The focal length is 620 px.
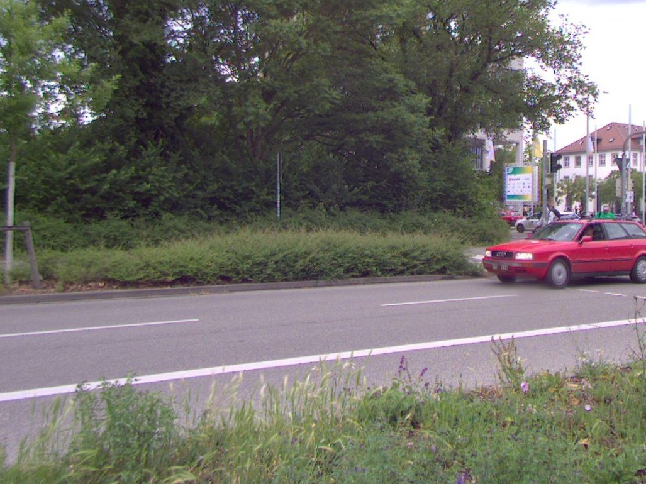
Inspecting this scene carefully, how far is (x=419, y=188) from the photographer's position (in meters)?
24.1

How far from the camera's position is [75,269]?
11769 mm

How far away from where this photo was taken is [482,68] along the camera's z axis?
99.8 feet

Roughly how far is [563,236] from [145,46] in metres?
14.0

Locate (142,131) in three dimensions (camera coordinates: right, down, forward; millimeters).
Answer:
(-6001, -3592, 21016)

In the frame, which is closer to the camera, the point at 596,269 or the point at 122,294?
the point at 122,294

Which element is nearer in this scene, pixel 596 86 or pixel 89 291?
pixel 89 291

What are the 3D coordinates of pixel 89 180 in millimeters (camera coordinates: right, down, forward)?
(-6402, -1661, 17547)

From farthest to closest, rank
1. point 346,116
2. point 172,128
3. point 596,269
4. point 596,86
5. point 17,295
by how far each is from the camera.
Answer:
point 596,86, point 346,116, point 172,128, point 596,269, point 17,295

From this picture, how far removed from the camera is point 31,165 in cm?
1734

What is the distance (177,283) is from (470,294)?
5.40m

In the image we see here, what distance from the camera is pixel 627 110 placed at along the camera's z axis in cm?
4826

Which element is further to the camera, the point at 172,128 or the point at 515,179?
the point at 515,179

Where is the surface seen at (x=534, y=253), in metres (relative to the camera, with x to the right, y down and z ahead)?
(4.46, 0.22, 12.76)

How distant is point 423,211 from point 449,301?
44.2 ft

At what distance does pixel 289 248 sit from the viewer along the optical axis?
43.0 ft

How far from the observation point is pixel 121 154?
19.1 metres

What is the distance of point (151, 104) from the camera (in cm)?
2085

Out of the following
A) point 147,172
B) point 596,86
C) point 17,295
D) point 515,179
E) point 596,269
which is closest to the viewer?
point 17,295

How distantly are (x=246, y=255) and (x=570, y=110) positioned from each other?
24724 millimetres

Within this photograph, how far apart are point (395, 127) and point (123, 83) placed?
379 inches

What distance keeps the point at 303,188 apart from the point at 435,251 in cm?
779

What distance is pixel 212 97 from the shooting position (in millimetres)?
18181
